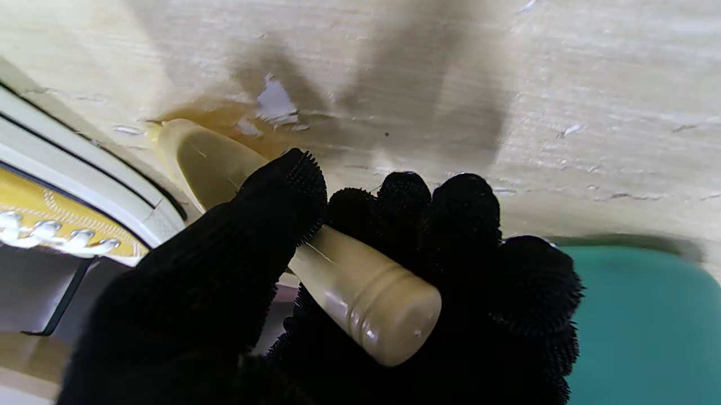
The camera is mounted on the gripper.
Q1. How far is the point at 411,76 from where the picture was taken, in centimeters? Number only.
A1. 8.7

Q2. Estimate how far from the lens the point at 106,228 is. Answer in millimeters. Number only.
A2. 183

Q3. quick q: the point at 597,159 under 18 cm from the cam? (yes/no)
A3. Yes.

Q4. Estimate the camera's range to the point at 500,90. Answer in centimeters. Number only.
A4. 8.5

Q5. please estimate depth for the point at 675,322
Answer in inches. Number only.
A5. 4.6

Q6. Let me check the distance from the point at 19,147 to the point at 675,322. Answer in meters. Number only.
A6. 0.288

